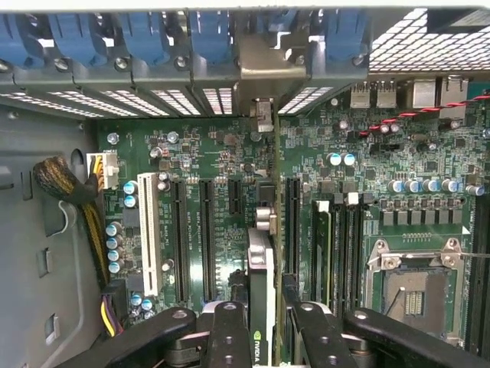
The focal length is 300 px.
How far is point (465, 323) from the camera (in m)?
0.237
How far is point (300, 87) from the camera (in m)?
0.120
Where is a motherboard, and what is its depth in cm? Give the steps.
Location: (377, 218)
Opposite edges: (104, 199), (473, 223)
Size in pixels = sqrt((473 - 104)^2 + (223 - 199)^2) = 370 px
Actual size: about 27.7 cm
Depth = focal length * actual size / size in pixels = 300 * 27.7 / 370 = 22.5 cm
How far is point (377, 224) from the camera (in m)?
0.225
